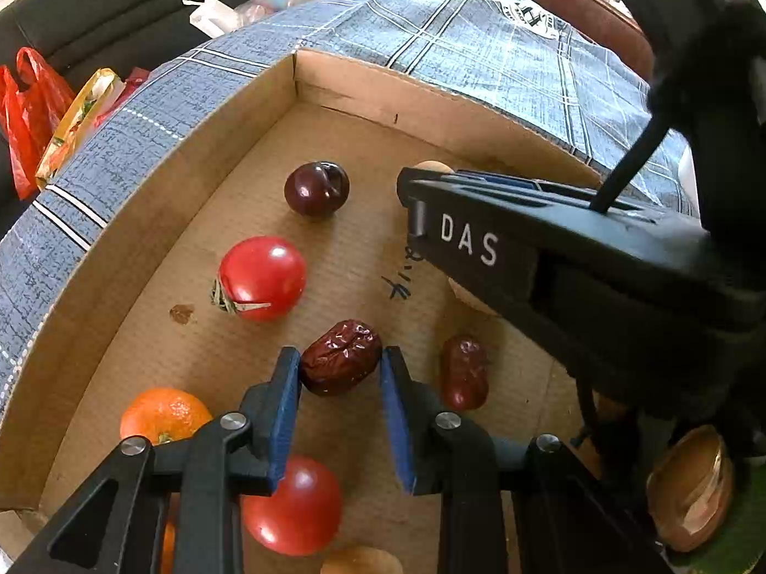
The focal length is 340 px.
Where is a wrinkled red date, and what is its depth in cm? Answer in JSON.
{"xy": [345, 354], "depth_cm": 11.5}
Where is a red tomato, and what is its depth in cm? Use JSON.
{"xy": [296, 522], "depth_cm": 8.1}
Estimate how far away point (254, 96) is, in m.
0.161
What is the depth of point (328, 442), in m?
0.116
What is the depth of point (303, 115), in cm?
19.2
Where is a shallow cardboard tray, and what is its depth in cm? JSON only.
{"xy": [110, 339], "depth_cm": 12.4}
